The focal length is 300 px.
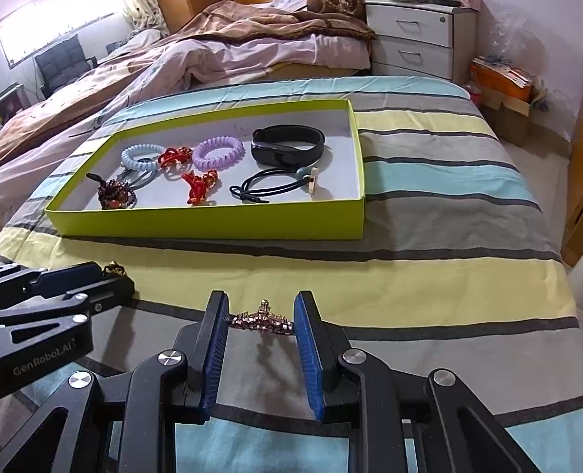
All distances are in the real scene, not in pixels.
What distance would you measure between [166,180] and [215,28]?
188.6 centimetres

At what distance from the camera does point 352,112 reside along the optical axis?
0.244 metres

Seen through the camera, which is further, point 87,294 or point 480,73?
point 480,73

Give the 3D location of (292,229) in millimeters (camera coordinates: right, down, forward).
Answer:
(1, -4, 187)

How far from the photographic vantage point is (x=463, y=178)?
213mm

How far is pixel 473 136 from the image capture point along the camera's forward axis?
0.834 feet

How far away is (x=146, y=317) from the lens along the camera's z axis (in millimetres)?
168

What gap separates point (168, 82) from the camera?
70.0 cm

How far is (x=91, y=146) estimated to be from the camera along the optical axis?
0.376 metres

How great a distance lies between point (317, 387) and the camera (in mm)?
74

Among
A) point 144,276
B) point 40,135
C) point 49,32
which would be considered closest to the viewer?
point 144,276

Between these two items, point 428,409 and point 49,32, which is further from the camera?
point 49,32

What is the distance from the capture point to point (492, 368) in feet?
0.390

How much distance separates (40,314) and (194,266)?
10.6 cm

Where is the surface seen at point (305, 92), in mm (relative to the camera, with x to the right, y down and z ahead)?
(23, -190, 366)

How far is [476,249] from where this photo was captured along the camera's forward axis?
0.169 m

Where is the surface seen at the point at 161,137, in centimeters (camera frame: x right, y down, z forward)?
(-15.0, -11.5, 31.2)

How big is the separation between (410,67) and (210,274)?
1268mm

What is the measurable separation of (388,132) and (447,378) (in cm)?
25.5

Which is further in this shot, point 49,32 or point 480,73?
point 49,32

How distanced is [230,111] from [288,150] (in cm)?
10.0

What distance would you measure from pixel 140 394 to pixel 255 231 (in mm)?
140

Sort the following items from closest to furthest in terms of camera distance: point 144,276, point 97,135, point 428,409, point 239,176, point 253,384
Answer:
point 428,409, point 253,384, point 144,276, point 239,176, point 97,135
